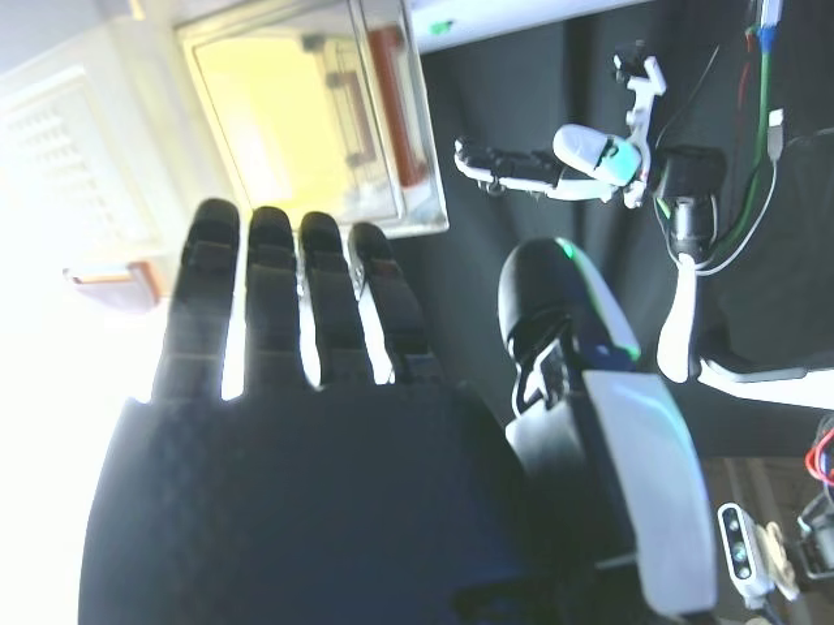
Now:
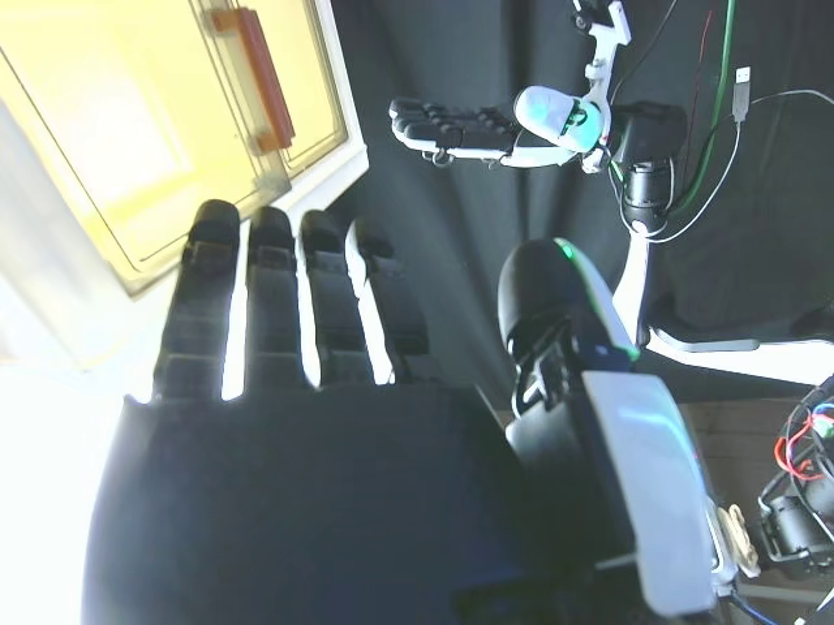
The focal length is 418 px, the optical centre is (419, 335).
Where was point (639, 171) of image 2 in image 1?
[681, 206]
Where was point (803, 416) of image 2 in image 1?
[831, 424]
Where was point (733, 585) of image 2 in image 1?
[766, 599]
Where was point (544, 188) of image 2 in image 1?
[600, 230]
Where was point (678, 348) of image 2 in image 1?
[730, 379]
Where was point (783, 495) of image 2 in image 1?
[823, 514]
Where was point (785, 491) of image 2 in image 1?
[825, 510]
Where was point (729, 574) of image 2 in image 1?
[761, 588]
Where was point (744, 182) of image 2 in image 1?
[806, 227]
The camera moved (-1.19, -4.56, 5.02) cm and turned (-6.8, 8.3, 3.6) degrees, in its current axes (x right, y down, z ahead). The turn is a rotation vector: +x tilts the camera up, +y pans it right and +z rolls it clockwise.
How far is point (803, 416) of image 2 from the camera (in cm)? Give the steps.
Same point in image 1: (831, 424)
Lens distortion: too large to triangulate
Depth by eye ≈ 27.8 cm
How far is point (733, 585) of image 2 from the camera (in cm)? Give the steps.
Same point in image 1: (766, 599)
Lens distortion: too large to triangulate
Depth by eye ≈ 31.1 cm
